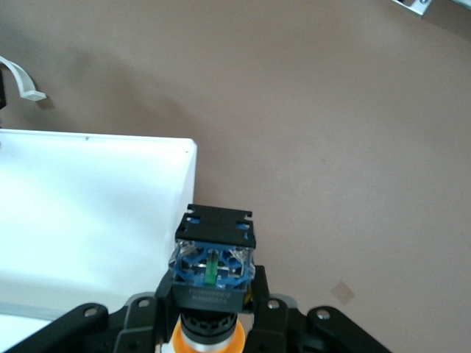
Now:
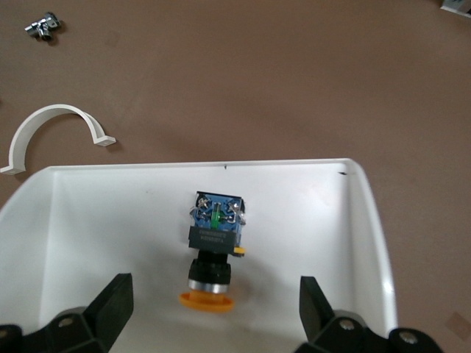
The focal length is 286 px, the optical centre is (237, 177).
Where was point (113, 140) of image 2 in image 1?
[43, 95]
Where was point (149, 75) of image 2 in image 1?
[82, 31]
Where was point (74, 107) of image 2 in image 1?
[4, 56]
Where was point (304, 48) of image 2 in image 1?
[238, 18]
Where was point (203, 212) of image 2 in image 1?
moved
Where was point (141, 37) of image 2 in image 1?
out of view
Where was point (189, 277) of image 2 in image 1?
moved
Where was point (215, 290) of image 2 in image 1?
moved
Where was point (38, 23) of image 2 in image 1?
out of view
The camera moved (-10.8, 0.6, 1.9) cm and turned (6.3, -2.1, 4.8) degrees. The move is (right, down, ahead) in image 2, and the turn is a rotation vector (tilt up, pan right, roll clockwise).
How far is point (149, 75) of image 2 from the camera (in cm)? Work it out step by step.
In image 1: (82, 31)
Lens distortion: small
With the camera's turn undone = (82, 31) rotated by (-6.3, 2.1, -4.8) degrees = (92, 83)
Disparity in x = 92 - 149 = -57 px
Pixels from centre = 92 - 237 = -145 px
Depth = (focal length * move right - pixels from centre * move ahead) / disparity = (286 * (-10.8) - (-145) * 1.9) / (-57) = (-3088.8 - (-275.5)) / (-57) = -2813.3 / (-57) = 49.4 cm
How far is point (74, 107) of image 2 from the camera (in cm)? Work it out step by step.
In image 1: (4, 56)
Lens distortion: small
With the camera's turn undone = (4, 56) rotated by (-6.3, 2.1, -4.8) degrees = (21, 112)
Disparity in x = 21 - 74 = -53 px
Pixels from centre = 21 - 237 = -216 px
Depth = (focal length * move right - pixels from centre * move ahead) / disparity = (286 * (-10.8) - (-216) * 1.9) / (-53) = (-3088.8 - (-410.4)) / (-53) = -2678.4 / (-53) = 50.5 cm
